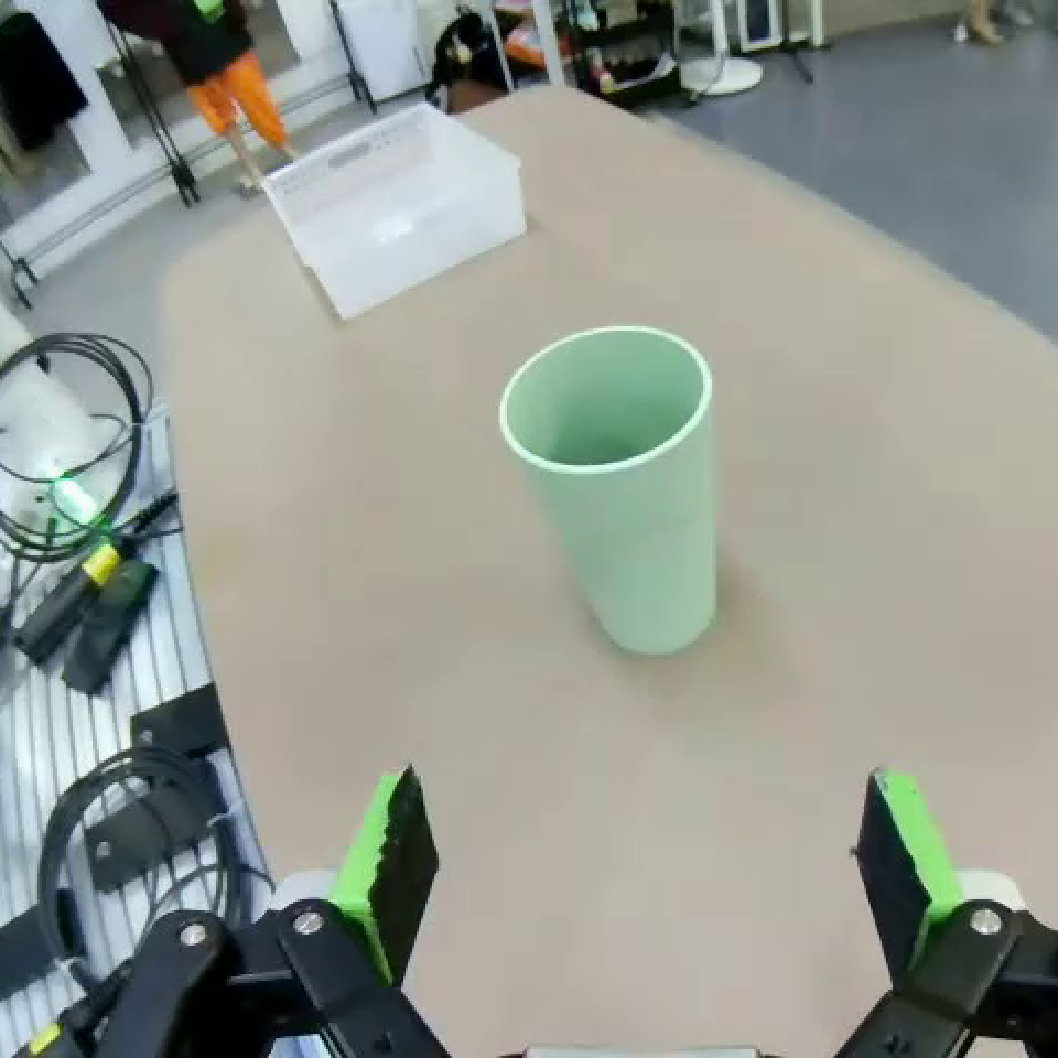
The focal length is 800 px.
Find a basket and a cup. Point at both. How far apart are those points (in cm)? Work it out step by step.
Basket: at (428, 241), depth ≈ 64.6 cm
Cup: at (613, 488), depth ≈ 30.5 cm
Difference in the image plane ≈ 30.6 cm
Depth difference = 64.6 - 30.5 = 34.1 cm
Straight-line distance = √(difference in the image plane² + depth difference²) = √(30.6² + 34.1²) = 45.8 cm
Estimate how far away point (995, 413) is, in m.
0.494
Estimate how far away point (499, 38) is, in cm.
285.5
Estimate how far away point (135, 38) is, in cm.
254.4
